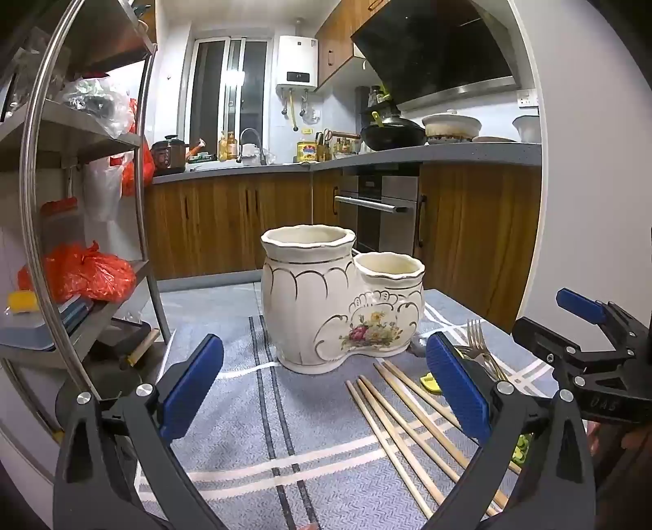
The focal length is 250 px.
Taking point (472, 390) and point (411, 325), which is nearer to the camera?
point (472, 390)

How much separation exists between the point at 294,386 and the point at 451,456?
0.506 ft

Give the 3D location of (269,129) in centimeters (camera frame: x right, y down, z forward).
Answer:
(-45.7, -118.8, 189.9)

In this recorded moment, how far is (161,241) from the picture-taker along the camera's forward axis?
4.578 ft

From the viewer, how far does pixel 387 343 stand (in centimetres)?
24.5

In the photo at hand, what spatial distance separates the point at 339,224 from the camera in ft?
4.138

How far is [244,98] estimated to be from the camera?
1.821 m

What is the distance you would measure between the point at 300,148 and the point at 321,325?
1873mm

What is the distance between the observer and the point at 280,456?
0.472 feet

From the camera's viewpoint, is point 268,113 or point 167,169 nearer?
point 167,169

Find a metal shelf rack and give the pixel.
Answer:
(76, 130)

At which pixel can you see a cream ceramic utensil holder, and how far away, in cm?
[338,301], 20.5 cm

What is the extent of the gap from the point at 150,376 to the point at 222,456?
2.406 ft

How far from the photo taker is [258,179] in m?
1.492

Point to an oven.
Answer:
[375, 212]

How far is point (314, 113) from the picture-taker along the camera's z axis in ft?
6.309

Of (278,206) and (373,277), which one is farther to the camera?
(278,206)

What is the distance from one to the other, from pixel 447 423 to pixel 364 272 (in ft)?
0.525

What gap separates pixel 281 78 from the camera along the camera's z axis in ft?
5.263

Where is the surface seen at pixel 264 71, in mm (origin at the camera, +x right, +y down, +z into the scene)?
(-543, -1835, 1778)
